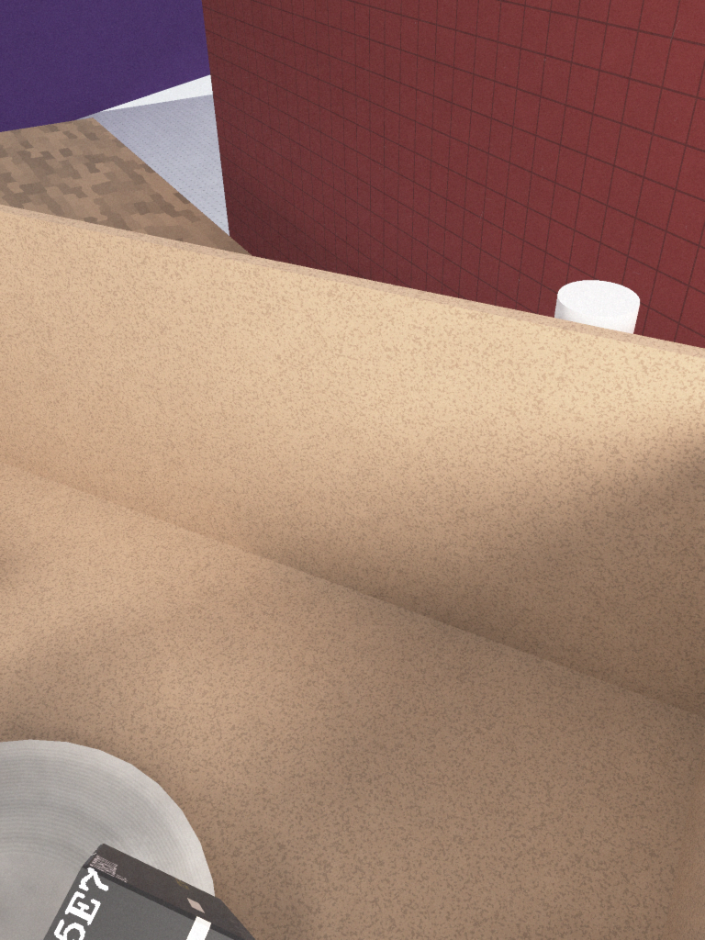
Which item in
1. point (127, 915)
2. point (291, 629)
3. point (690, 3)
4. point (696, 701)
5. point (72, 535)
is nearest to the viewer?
point (127, 915)

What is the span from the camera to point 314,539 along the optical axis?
40.1 cm

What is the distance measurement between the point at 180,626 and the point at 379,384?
0.524 ft

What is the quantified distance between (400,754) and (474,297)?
522mm

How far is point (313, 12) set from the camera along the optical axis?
85.7 centimetres

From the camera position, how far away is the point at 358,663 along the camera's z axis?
0.373 m

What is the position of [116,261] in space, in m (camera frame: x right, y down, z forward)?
(-0.103, -0.091, 0.354)

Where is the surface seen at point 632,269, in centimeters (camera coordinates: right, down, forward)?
(20.1, -14.4, 58.2)

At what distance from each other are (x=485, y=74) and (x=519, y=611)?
0.481 metres

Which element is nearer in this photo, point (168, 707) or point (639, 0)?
point (168, 707)

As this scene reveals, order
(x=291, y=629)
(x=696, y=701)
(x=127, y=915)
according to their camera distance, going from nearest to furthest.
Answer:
1. (x=127, y=915)
2. (x=696, y=701)
3. (x=291, y=629)

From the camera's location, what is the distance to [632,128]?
54.3 centimetres

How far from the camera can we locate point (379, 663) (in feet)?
1.224

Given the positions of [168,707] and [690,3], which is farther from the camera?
[690,3]

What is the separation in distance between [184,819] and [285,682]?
84 millimetres

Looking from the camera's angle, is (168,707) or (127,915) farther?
(168,707)

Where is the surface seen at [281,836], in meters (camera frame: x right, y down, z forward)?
(-0.027, 0.140, 0.310)

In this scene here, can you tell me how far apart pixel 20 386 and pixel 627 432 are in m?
0.321

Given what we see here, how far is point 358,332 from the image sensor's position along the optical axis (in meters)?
0.316

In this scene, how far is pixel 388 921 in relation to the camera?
0.285 metres

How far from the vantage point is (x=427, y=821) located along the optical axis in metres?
0.314

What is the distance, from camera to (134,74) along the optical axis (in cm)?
447.7

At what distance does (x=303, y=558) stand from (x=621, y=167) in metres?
0.362
